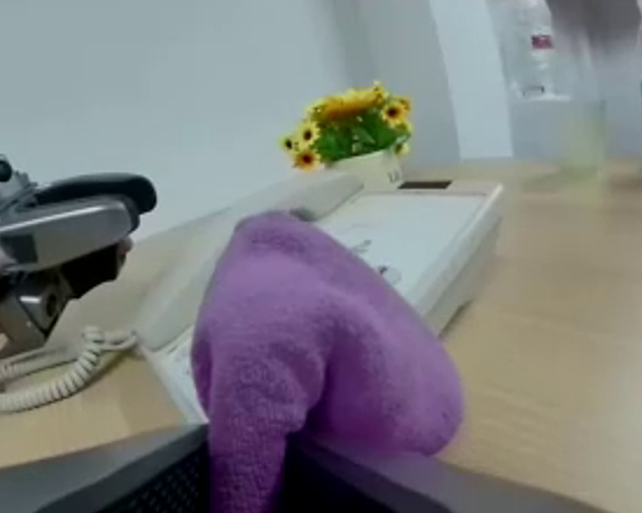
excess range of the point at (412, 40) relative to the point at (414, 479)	95.3cm.
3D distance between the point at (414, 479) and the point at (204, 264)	16.6cm.
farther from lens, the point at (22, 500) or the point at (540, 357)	The point at (540, 357).
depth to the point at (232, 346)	9.5cm.
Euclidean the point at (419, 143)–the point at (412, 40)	33.1cm.
